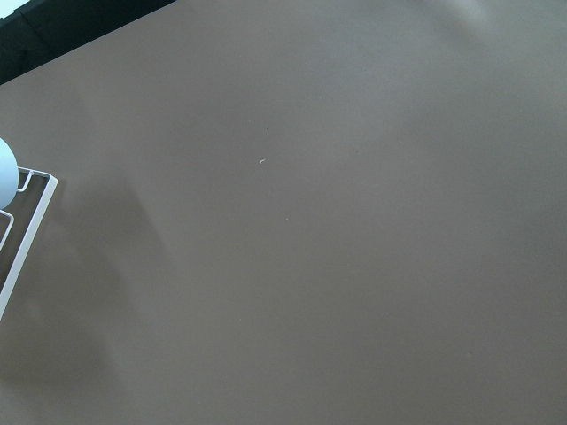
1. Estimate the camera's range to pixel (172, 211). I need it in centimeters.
46.1 cm.
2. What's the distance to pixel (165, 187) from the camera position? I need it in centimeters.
47.1 cm.
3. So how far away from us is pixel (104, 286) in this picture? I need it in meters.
0.436 m.
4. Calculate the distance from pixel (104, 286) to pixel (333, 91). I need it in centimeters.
34.5 cm.
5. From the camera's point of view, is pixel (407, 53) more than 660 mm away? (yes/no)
No.
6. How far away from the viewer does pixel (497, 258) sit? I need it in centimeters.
43.2 cm.
